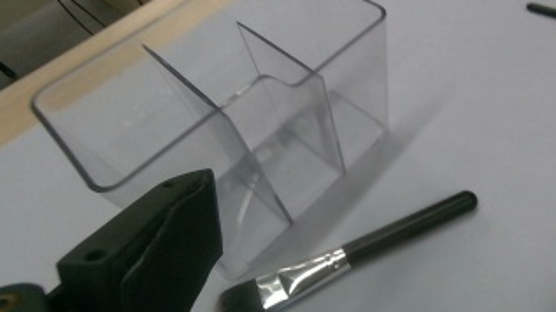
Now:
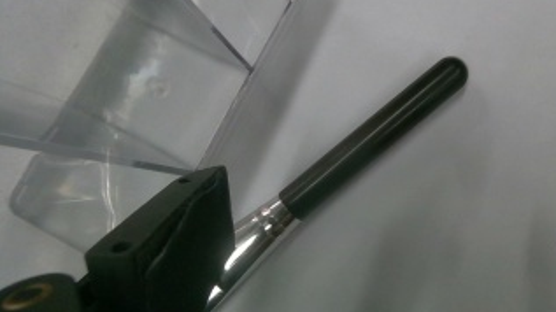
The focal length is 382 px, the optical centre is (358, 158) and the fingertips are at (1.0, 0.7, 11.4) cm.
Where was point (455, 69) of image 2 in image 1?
[469, 198]
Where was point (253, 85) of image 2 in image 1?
[342, 181]
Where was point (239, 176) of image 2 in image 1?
[318, 231]
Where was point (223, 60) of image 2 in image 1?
[330, 163]
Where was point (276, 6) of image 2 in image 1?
[368, 142]
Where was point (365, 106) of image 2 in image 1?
[409, 208]
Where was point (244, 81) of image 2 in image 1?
[338, 178]
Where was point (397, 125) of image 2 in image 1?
[426, 221]
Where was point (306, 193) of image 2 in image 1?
[359, 249]
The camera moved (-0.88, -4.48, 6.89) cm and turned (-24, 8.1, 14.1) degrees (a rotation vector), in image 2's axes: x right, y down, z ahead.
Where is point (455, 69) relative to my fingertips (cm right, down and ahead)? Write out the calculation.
Same point in image 1: (469, 198)
Lens distortion: small
Without the rotation = (469, 198) rotated by (24, -8.1, -14.1) degrees = (403, 13)
Disparity in y = 13 - 69 = -56 px
Pixels from centre = 13 - 158 = -145 px
Depth = (focal length × move down - pixels from centre × move ahead) / disparity = (382 × (-4.48) - (-145) × 6.89) / (-56) = (-1711.36 - (-999.05)) / (-56) = -712.31 / (-56) = 12.7 cm
Right of the camera = (x - centre x) × depth / focal length = (455 - 358) × 12.7 / 382 = 3.2 cm
Down from the camera = (y - centre y) × depth / focal length = (69 - 158) × 12.7 / 382 = -3.0 cm
Offset = (right, down, depth) - fingertips = (3.2, -3.0, 12.7) - (1.0, 0.7, 11.4) = (2.2, -3.7, 1.3) cm
If I closed now, would that point be between the fingertips? no
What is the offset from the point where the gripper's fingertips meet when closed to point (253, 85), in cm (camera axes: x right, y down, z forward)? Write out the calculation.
Same point in image 1: (342, 181)
Lens distortion: small
Without the rotation = (342, 181) rotated by (24, -8.1, -14.1) degrees = (270, 26)
Disparity in y = 26 - 85 = -59 px
Pixels from centre = 26 - 158 = -132 px
Depth = (focal length × move down - pixels from centre × move ahead) / disparity = (382 × (-4.48) - (-132) × 6.89) / (-59) = (-1711.36 - (-909.48)) / (-59) = -801.88 / (-59) = 13.6 cm
Right of the camera = (x - centre x) × depth / focal length = (253 - 358) × 13.6 / 382 = -3.7 cm
Down from the camera = (y - centre y) × depth / focal length = (85 - 158) × 13.6 / 382 = -2.6 cm
Offset = (right, down, depth) - fingertips = (-3.7, -2.6, 13.6) - (1.0, 0.7, 11.4) = (-4.7, -3.3, 2.2) cm
If I closed now, would that point be between the fingertips? no
